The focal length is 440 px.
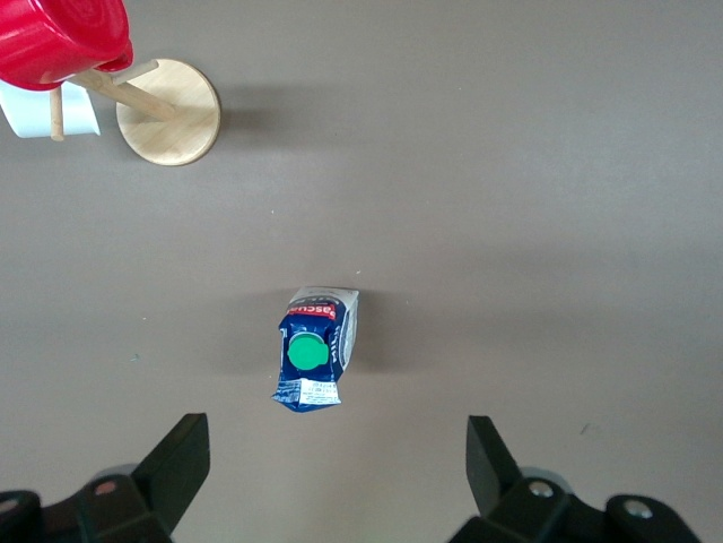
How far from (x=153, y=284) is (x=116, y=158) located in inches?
6.48

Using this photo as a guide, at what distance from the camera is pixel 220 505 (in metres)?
0.63

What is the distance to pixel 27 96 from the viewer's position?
0.39 meters

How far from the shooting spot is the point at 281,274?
22.49 inches

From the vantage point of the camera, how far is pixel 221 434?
0.61 metres

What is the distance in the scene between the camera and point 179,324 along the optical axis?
584 mm

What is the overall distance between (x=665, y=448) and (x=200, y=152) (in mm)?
740

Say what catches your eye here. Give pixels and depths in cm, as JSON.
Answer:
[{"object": "milk", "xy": [314, 348], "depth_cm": 38.6}]

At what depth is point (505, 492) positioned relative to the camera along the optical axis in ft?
0.37

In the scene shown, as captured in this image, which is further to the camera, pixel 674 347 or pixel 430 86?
pixel 674 347

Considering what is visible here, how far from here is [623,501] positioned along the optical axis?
100mm

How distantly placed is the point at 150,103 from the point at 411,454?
1.796ft

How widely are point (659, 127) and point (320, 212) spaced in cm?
43.3

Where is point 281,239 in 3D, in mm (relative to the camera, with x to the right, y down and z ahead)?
(-107, -48, 563)

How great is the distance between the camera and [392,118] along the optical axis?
0.54 meters

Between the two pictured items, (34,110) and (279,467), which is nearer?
(34,110)

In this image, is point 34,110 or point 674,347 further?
point 674,347

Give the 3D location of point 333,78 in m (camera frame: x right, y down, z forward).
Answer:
(-0.038, -0.240, 0.531)
